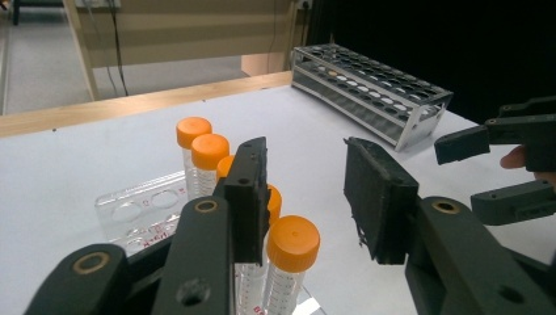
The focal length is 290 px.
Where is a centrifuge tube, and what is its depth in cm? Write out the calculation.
Position in the image: (294, 238)
Opposite edges: (269, 264), (309, 267)
Span in the image = sqrt((309 - 269)^2 + (267 - 264)^2) = 40 px
Actual span ≈ 1.6 cm
Depth = focal length * actual span / span in the image = 290 * 1.6 / 40 = 11.6 cm
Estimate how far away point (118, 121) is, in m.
0.38
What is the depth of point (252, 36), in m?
1.65
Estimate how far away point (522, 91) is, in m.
0.86
